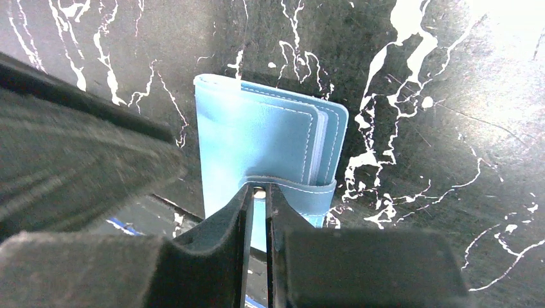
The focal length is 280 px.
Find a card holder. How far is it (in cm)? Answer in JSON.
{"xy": [271, 129], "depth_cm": 13.6}
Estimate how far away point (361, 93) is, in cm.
12.6
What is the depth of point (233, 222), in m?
0.091
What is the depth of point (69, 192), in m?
0.090
